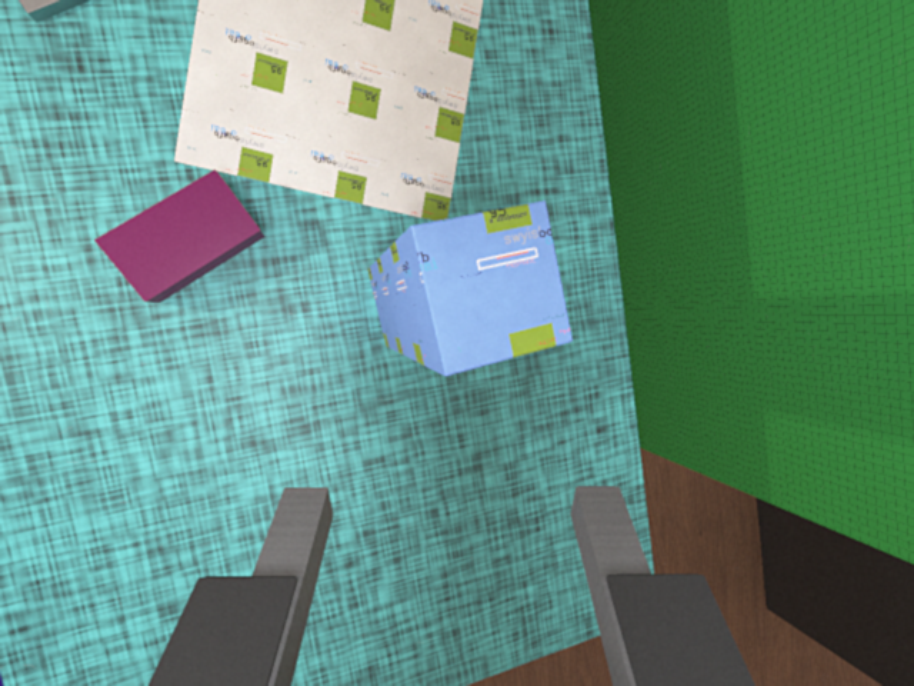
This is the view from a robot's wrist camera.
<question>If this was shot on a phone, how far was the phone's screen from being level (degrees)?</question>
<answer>About 16 degrees</answer>
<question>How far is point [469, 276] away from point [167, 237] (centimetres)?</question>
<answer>About 24.0 centimeters</answer>
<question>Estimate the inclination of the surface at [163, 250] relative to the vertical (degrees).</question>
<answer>About 90 degrees</answer>
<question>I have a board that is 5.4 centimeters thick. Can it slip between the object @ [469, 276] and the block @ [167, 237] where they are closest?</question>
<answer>Yes</answer>
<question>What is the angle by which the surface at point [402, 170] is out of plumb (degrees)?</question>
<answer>About 90 degrees</answer>
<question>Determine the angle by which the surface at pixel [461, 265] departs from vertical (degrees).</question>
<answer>About 90 degrees</answer>
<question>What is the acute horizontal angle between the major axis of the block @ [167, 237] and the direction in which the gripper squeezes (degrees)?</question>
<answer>About 35 degrees</answer>
